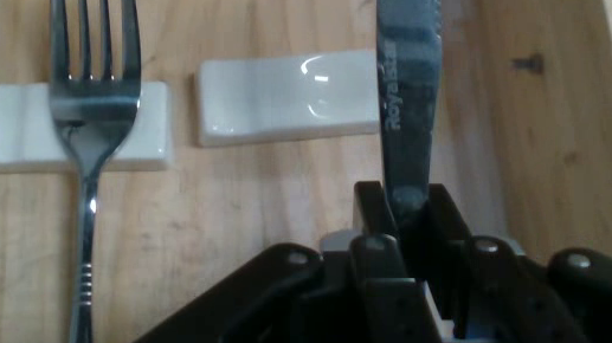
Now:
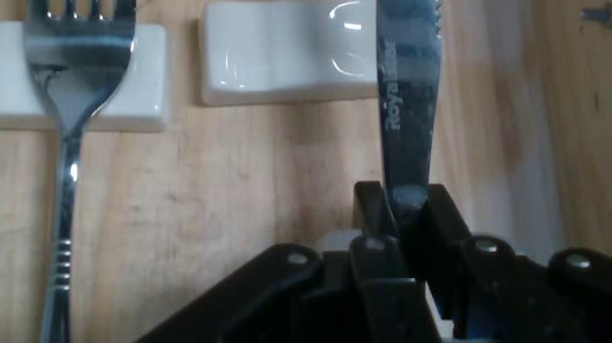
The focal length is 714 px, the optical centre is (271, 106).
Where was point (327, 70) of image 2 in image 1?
[304, 114]
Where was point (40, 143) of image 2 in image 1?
[64, 184]
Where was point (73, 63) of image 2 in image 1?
[90, 119]
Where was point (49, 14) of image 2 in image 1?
[69, 77]
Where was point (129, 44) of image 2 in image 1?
[136, 100]
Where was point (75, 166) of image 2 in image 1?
[94, 201]
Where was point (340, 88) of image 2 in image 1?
[316, 129]
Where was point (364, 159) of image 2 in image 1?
[338, 188]
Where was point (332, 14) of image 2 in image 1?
[304, 69]
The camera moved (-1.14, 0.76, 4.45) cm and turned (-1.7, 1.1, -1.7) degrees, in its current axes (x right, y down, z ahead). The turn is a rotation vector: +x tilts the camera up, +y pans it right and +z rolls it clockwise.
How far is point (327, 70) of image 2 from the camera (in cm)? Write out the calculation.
In image 1: (304, 114)
Lens distortion: small
With the camera's turn undone = (304, 114) rotated by (1.7, -1.1, 1.7) degrees = (290, 94)
Disparity in x = 290 - 327 = -37 px
Pixels from centre = 290 - 271 = 19 px
Depth = (focal length × move right - pixels from centre × move ahead) / disparity = (714 × (-1.14) - 19 × 4.45) / (-37) = (-813.96 - 84.55) / (-37) = -898.51 / (-37) = 24.3 cm
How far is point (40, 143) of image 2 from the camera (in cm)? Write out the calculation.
In image 1: (64, 184)
Lens distortion: small
With the camera's turn undone = (64, 184) rotated by (1.7, -1.1, 1.7) degrees = (48, 157)
Disparity in y = 157 - 143 = 14 px
Pixels from centre = 157 - 106 = 51 px
Depth = (focal length × move down - pixels from centre × move ahead) / disparity = (714 × 0.76 - 51 × 4.45) / 14 = (542.64 - 226.95) / 14 = 315.69 / 14 = 22.5 cm
